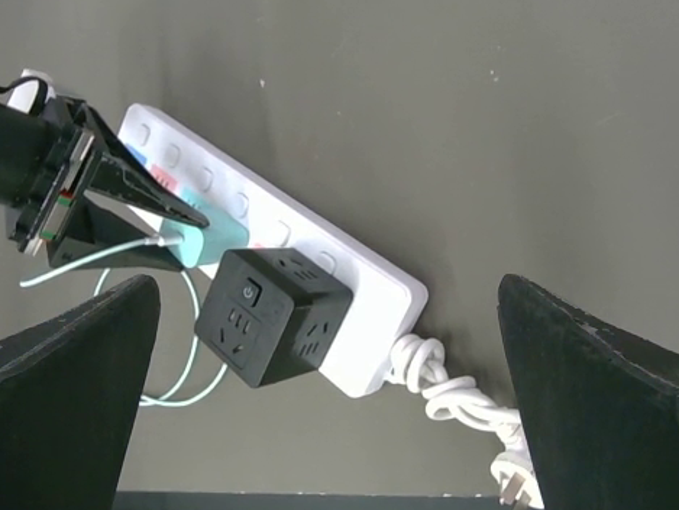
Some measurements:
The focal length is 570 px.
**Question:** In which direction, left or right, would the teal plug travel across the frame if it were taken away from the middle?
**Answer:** left

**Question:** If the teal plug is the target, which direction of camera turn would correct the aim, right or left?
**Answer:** left

